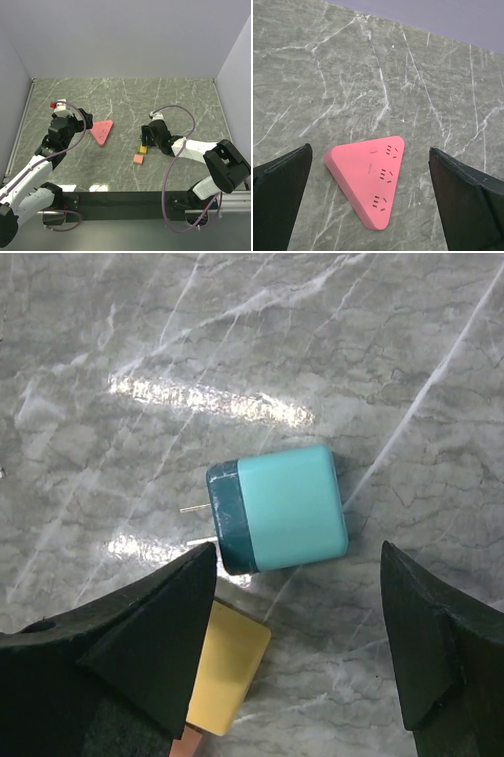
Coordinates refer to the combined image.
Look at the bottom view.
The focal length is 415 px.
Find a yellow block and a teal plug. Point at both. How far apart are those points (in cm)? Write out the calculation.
Yellow block: at (226, 665), depth ≈ 15.1 cm
Teal plug: at (282, 509), depth ≈ 14.2 cm
Gap in the image plane ≈ 6.1 cm
Depth gap = 15.1 − 14.2 = 0.9 cm
Total distance = √(gap in the image plane² + depth gap²) = √(6.1² + 0.9²) = 6.2 cm
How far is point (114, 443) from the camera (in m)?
0.179
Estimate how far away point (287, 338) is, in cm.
16.5
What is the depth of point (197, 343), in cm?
17.0
